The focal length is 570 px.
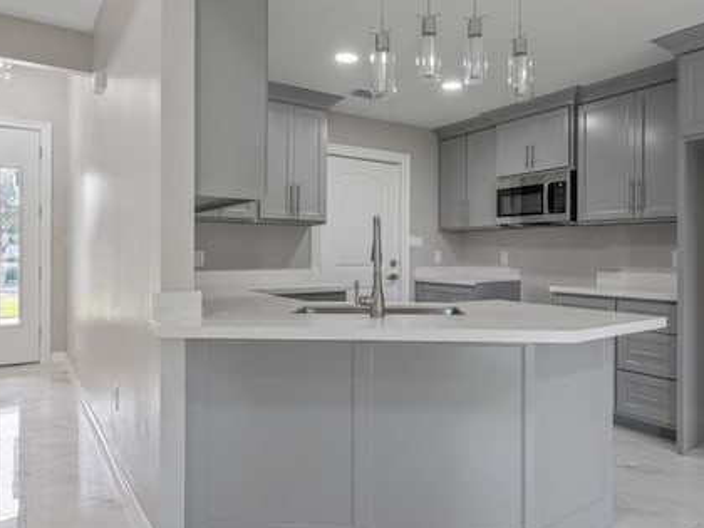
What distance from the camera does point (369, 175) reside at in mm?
5215

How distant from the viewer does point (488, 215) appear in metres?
5.00

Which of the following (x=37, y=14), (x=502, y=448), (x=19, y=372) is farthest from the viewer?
(x=19, y=372)

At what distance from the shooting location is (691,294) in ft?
10.6

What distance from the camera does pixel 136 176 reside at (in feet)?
7.78

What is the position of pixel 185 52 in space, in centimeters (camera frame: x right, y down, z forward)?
(-59, -75, 201)

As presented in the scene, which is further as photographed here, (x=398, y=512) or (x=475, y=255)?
(x=475, y=255)

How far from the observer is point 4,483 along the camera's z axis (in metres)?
2.85

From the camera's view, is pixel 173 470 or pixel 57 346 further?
pixel 57 346

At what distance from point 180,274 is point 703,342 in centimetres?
301

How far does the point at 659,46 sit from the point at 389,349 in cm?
251

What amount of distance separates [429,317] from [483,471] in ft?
1.92

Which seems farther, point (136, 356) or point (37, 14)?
point (37, 14)

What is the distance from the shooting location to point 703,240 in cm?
328

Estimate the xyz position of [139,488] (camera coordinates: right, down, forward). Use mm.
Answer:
(-851, 903, 2362)

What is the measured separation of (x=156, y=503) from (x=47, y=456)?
58.0 inches

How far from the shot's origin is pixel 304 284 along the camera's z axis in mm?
4801

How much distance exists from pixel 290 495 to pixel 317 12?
2.24m

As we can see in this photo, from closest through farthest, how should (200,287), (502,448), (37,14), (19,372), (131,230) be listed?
1. (502,448)
2. (131,230)
3. (37,14)
4. (200,287)
5. (19,372)

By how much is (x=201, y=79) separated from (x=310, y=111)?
7.89 feet

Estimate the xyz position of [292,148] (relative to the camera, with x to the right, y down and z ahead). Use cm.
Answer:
(-45, -89, 437)

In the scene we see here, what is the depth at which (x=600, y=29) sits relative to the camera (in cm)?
298

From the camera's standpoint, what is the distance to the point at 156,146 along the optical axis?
6.70 ft
